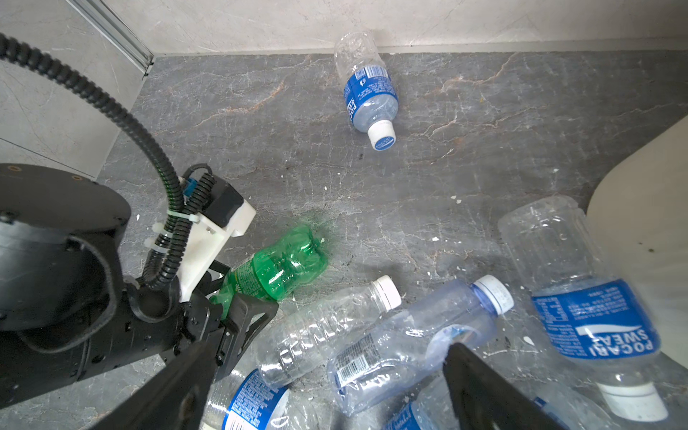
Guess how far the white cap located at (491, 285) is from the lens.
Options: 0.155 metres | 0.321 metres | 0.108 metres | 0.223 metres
0.223 metres
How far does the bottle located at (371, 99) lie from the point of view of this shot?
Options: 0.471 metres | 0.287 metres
0.287 metres
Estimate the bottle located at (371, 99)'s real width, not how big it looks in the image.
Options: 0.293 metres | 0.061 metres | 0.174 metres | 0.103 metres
0.061 metres
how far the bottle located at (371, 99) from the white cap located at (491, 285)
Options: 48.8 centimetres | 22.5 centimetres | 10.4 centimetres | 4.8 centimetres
22.5 centimetres
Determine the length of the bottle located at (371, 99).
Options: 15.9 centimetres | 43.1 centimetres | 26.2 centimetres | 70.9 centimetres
15.9 centimetres
